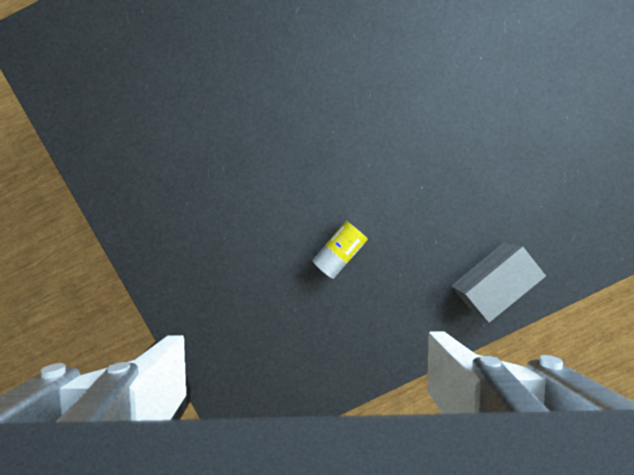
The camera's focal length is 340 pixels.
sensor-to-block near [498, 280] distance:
15.1 inches.
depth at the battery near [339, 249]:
14.9 inches.
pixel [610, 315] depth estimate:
52.2 inches.
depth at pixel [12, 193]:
47.5 inches.
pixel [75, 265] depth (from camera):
48.8 inches.
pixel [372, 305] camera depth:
16.6 inches.
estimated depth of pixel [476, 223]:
16.3 inches.
